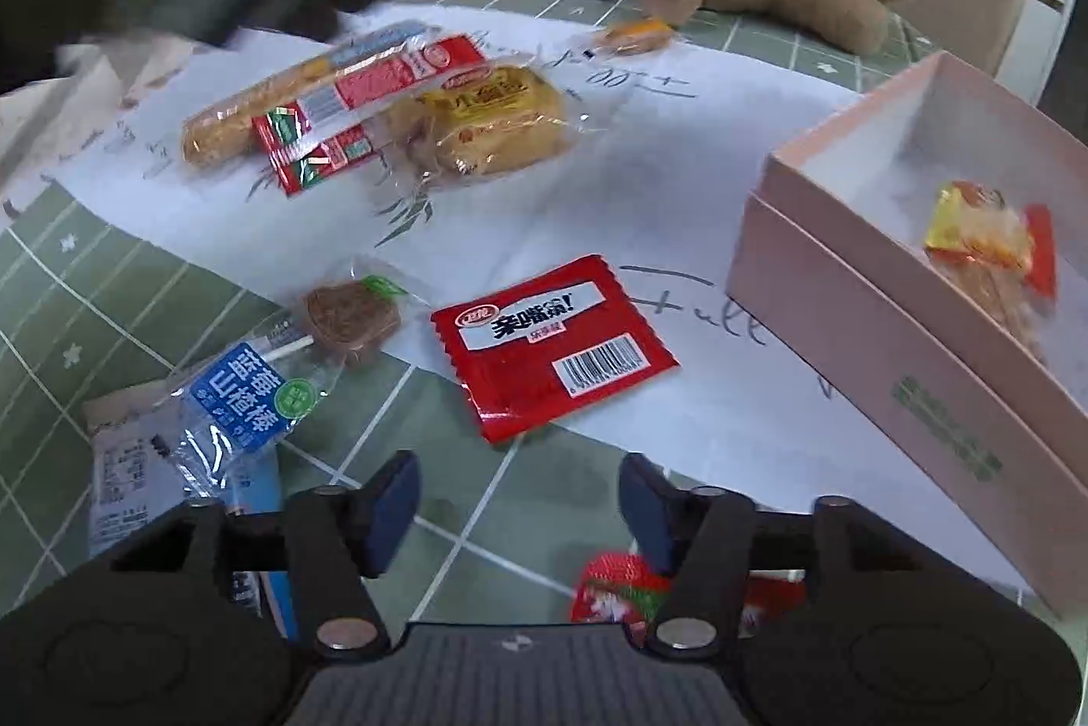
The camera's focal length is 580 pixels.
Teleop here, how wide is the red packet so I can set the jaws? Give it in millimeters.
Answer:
69
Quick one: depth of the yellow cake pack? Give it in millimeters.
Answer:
246
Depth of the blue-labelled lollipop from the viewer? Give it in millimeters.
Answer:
180
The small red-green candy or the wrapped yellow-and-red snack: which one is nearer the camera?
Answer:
small red-green candy
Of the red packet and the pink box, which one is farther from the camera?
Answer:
red packet
